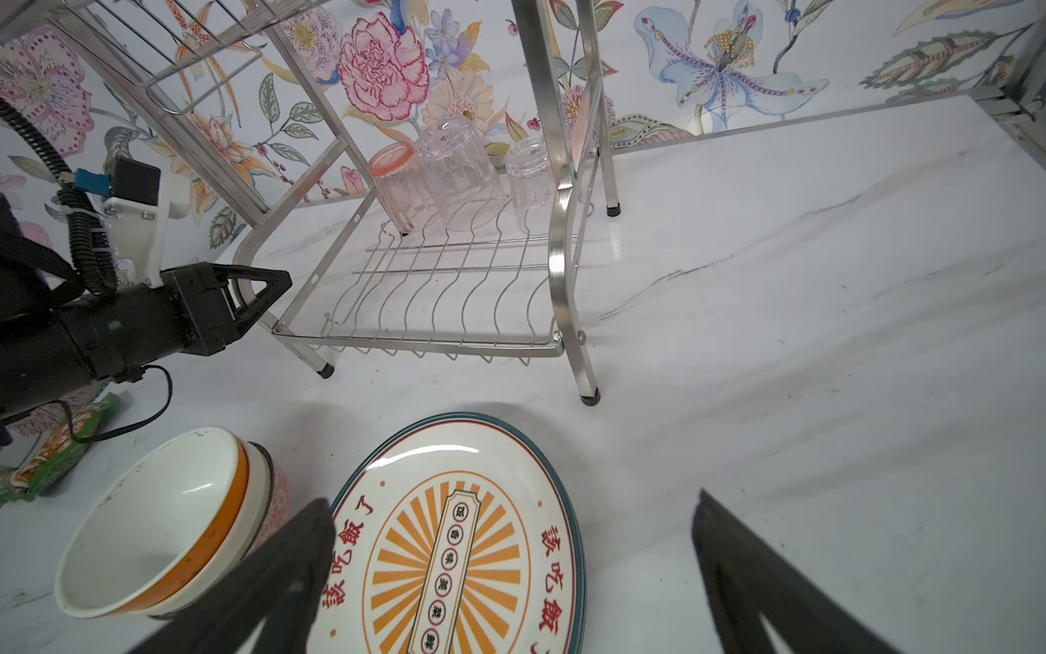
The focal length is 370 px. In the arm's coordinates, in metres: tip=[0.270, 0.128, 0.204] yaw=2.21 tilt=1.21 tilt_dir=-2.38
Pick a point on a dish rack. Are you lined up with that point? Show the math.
Dish rack: at (560, 255)
Where the gripper would land if it went straight down: (598, 599)
Offset right in the picture ≈ 0.020 m (measured in the arm's xy plane; from this camera angle, the point appears left of the landing spot)
Offset up in the picture ≈ 0.141 m
Picture right, in the arm's axes = (cos(yaw), sin(yaw)) = (cos(2.21), sin(2.21)) = (-0.597, 0.803)
Picture up, in the arm's axes = (-sin(yaw), cos(yaw)) = (-0.803, -0.597)
Move = offset right * picture right + offset up * picture up = 0.020 * (-0.597, 0.803) + 0.141 * (-0.803, -0.597) = (-0.125, -0.068) m
Target = tip + move = (0.270, 0.128) + (-0.125, -0.068) = (0.145, 0.060) m
Length of the move = sqrt((-0.125)^2 + (-0.068)^2) = 0.142 m
Lined up (within 0.02 m)? 0.142 >= 0.02, so no
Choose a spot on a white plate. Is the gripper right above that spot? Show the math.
White plate: at (452, 538)
Where the gripper would land if it went straight down: (598, 599)
Offset right in the picture ≈ -0.097 m
Offset up in the picture ≈ 0.035 m
Picture right, in the arm's axes = (cos(yaw), sin(yaw)) = (cos(2.21), sin(2.21)) = (-0.597, 0.803)
Picture up, in the arm's axes = (-sin(yaw), cos(yaw)) = (-0.803, -0.597)
Move = offset right * picture right + offset up * picture up = -0.097 * (-0.597, 0.803) + 0.035 * (-0.803, -0.597) = (0.030, -0.099) m
Target = tip + move = (0.270, 0.128) + (0.030, -0.099) = (0.300, 0.029) m
Length of the move = sqrt(0.030^2 + (-0.099)^2) = 0.103 m
Lined up (within 0.02 m)? 0.103 >= 0.02, so no
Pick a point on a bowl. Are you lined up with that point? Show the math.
Bowl: at (153, 510)
Where the gripper would land if it went straight down: (598, 599)
Offset right in the picture ≈ -0.332 m
Offset up in the picture ≈ 0.058 m
Picture right, in the arm's axes = (cos(yaw), sin(yaw)) = (cos(2.21), sin(2.21)) = (-0.597, 0.803)
Picture up, in the arm's axes = (-sin(yaw), cos(yaw)) = (-0.803, -0.597)
Move = offset right * picture right + offset up * picture up = -0.332 * (-0.597, 0.803) + 0.058 * (-0.803, -0.597) = (0.152, -0.301) m
Target = tip + move = (0.270, 0.128) + (0.152, -0.301) = (0.422, -0.173) m
Length of the move = sqrt(0.152^2 + (-0.301)^2) = 0.337 m
Lined up (within 0.02 m)? 0.337 >= 0.02, so no
